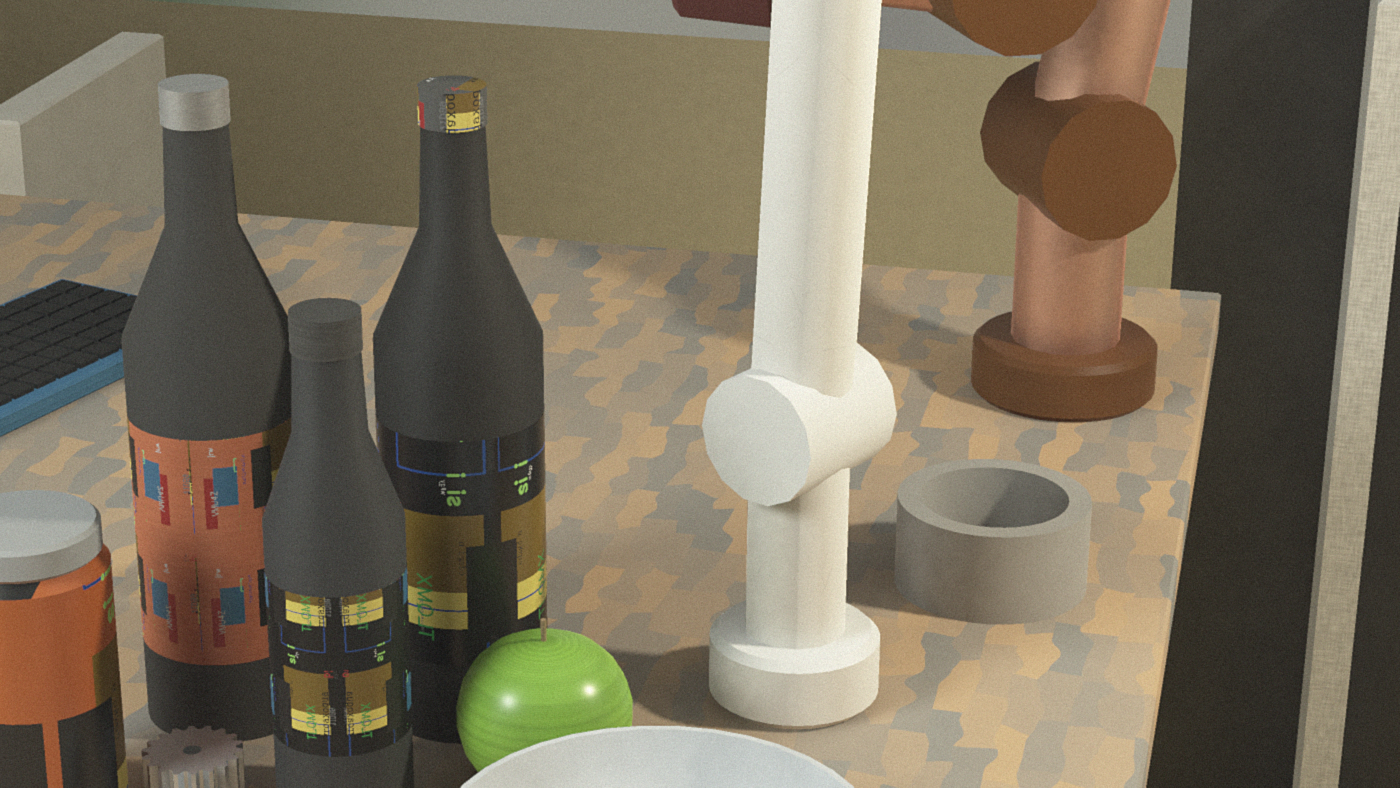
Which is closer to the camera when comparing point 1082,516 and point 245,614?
point 245,614

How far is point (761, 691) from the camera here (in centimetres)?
129.5

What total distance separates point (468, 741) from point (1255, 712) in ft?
5.395

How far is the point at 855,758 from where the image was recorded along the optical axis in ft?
4.191

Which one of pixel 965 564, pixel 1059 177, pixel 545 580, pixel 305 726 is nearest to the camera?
pixel 305 726

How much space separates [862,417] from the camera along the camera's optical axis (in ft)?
4.168

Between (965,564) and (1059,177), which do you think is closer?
(965,564)

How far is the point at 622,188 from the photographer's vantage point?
4869 millimetres

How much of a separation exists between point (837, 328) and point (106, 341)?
0.634 m

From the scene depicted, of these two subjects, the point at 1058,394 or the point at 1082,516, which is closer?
the point at 1082,516

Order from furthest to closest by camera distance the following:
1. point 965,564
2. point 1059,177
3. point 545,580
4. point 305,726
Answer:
point 1059,177 > point 965,564 > point 545,580 > point 305,726

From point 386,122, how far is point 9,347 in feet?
11.685

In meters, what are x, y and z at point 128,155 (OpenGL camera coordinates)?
(-0.696, 0.290, -3.418)

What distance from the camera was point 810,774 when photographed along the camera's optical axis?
1.155m

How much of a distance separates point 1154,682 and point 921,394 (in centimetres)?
38.0

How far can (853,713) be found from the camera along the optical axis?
4.286 ft

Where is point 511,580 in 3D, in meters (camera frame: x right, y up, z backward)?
(-0.085, -0.084, -1.266)

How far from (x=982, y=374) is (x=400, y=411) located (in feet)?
1.749

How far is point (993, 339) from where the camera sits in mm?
1682

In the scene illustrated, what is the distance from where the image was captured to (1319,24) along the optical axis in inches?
97.38

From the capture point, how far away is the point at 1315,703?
7.706 feet

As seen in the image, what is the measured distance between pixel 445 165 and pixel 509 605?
0.204 m

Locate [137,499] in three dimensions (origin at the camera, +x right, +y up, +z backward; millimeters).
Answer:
(-252, -47, -1261)
